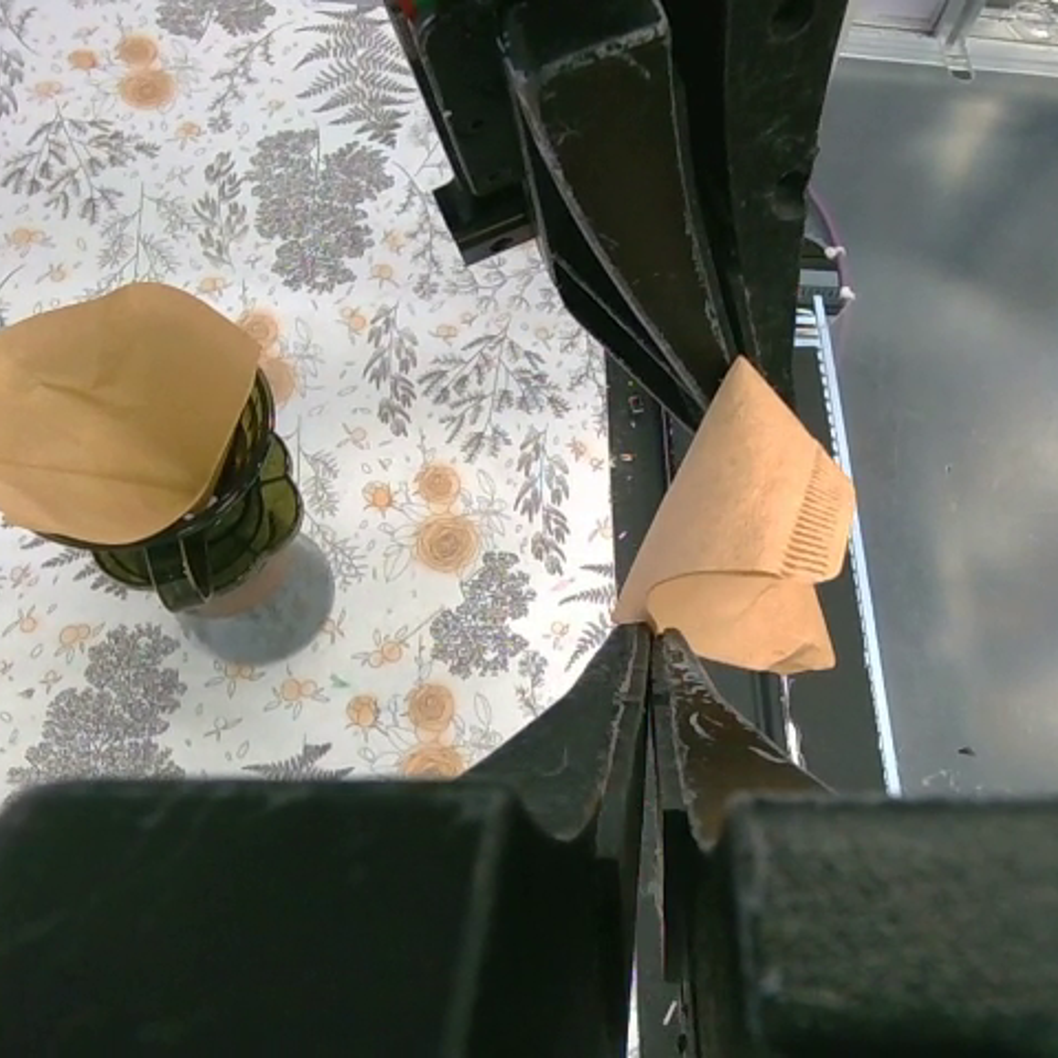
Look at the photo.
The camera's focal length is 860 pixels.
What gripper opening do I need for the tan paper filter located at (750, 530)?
about 35 mm
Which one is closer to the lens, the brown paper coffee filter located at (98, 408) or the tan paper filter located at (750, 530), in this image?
the tan paper filter
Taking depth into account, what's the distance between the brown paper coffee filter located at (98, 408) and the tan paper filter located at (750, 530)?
about 332 mm
